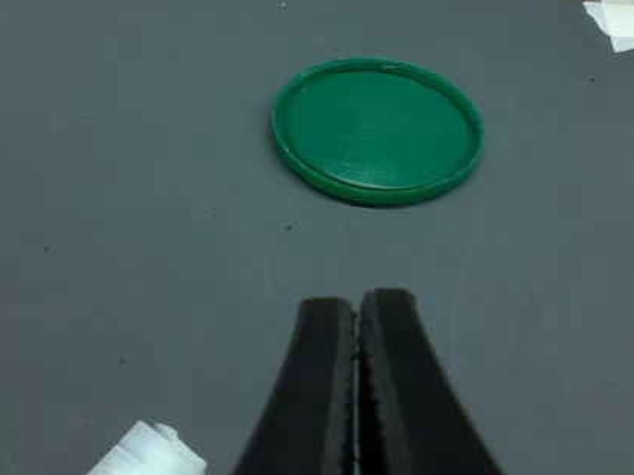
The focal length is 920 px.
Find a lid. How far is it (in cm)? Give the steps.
Location: (375, 129)
Edges: (272, 132), (483, 132)
Span in pixels = 483 - 272 = 211 px
Real span ~ 8.8 cm
Distance from the camera = focal length * real span / span in pixels = 920 * 8.8 / 211 = 38.4 cm
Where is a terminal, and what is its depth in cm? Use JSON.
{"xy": [147, 455], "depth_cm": 27.2}
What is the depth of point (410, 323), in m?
0.157
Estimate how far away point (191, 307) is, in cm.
31.4
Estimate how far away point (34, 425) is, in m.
0.277
